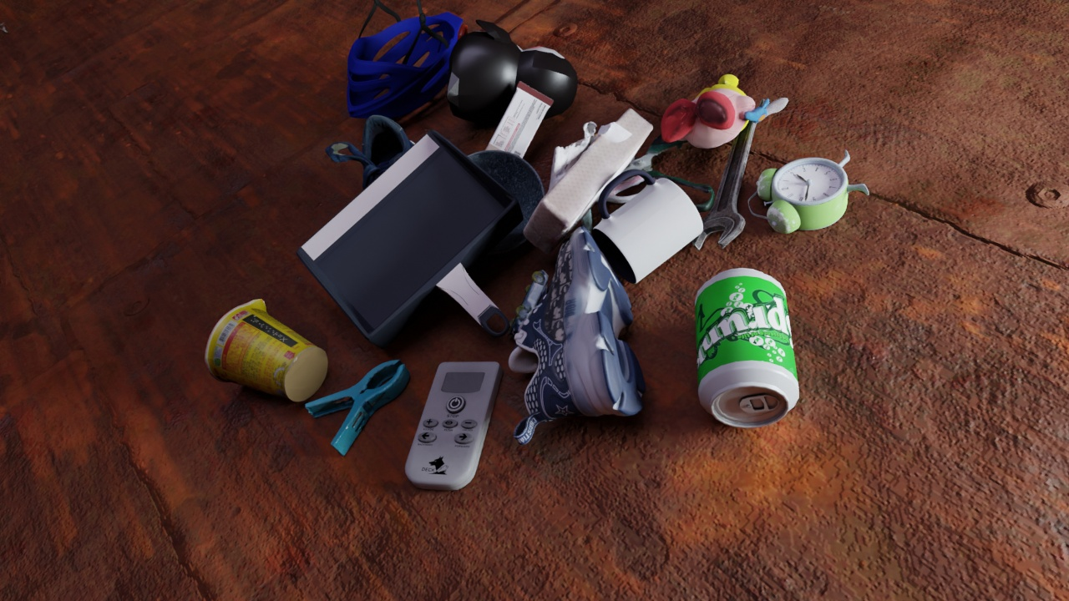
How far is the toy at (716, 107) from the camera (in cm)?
95.1
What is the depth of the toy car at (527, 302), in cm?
87.5
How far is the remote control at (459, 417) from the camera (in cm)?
80.5
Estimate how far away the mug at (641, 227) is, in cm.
85.9
